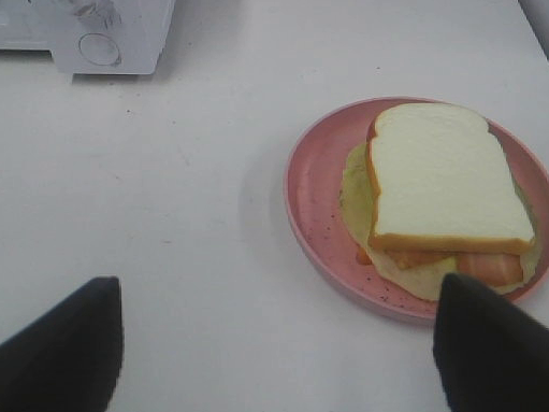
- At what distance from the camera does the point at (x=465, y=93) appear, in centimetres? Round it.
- Approximately 53 centimetres.
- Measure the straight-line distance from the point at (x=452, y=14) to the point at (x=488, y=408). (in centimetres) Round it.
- Approximately 59 centimetres.
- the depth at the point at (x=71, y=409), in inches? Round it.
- Approximately 4 inches.
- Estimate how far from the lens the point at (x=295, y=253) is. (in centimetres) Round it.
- Approximately 41 centimetres.
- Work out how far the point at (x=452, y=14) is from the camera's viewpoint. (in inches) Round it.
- Approximately 24 inches.
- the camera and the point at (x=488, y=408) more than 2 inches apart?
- Yes.
